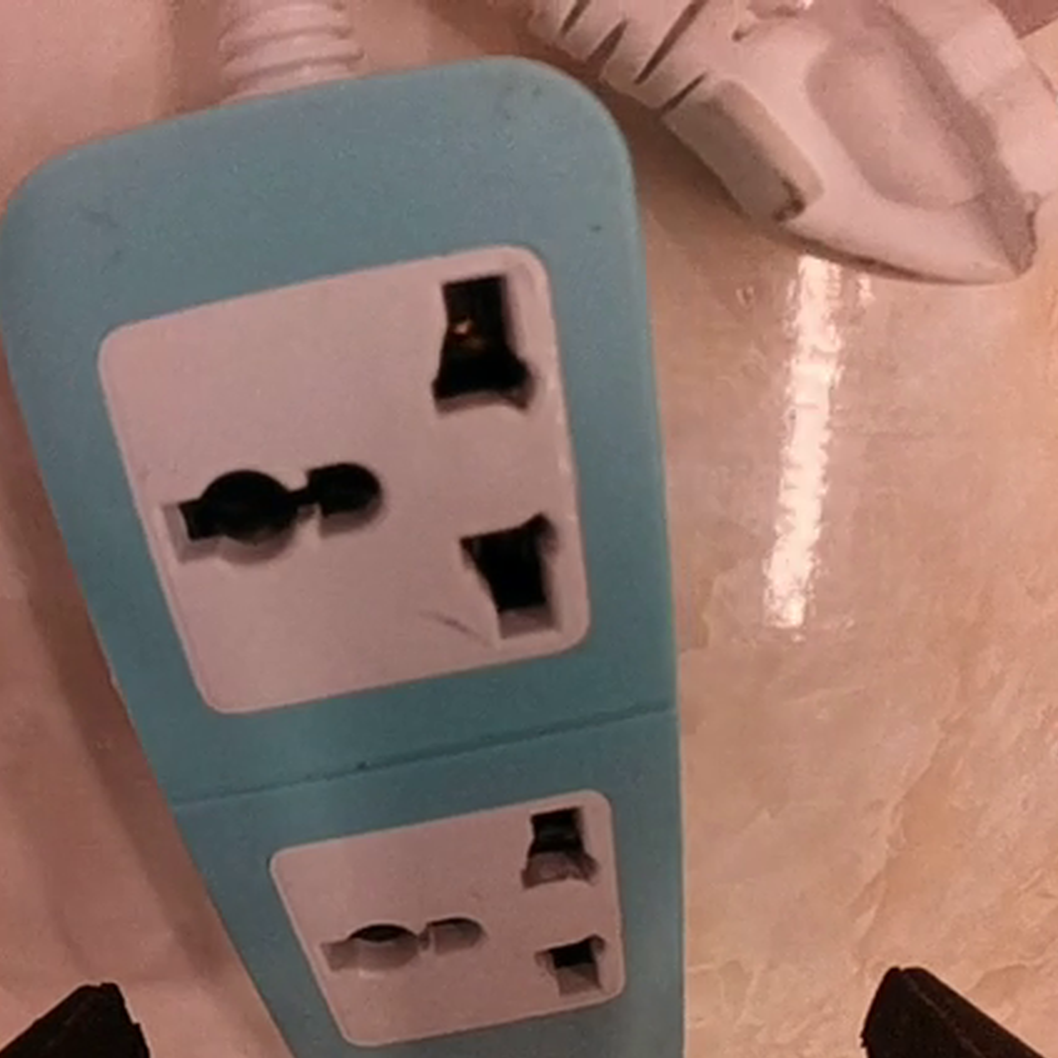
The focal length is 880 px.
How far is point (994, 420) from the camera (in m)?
0.11
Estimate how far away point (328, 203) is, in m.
0.06
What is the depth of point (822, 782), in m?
0.13
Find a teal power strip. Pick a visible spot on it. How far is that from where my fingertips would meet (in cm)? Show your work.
Where the fingertips would meet: pixel (500, 1036), depth ≈ 9.4 cm
Teal power strip: pixel (295, 188), depth ≈ 5.6 cm
Forward = object depth - fingertip depth = 5.6 - 9.4 = -3.8 cm
Right of the fingertips ≈ -1.5 cm
Down from the fingertips ≈ -7.9 cm
Straight-line distance = √(forward² + right² + down²) = √((-3.8)² + (-1.5)² + (-7.9)²) = 8.9 cm
